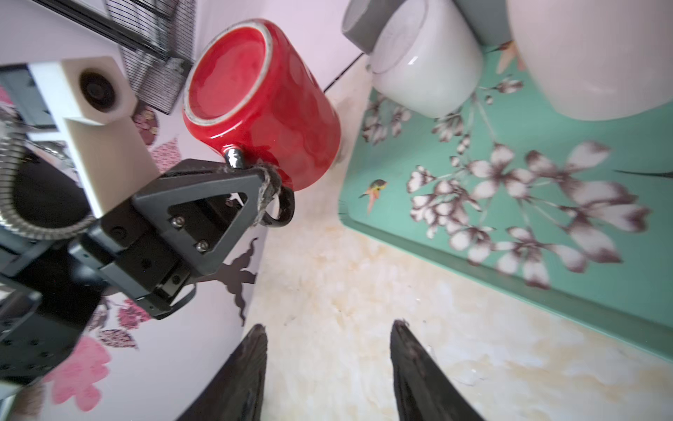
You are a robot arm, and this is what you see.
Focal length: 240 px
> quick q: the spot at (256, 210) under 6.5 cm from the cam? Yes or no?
no
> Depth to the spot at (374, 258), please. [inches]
Close to 12.3 in.
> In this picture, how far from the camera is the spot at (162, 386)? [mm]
632 mm from the camera.
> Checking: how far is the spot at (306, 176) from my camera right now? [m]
0.193 m.
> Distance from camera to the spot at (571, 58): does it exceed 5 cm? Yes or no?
yes
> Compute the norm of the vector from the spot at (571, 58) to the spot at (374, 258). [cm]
~24.3 cm
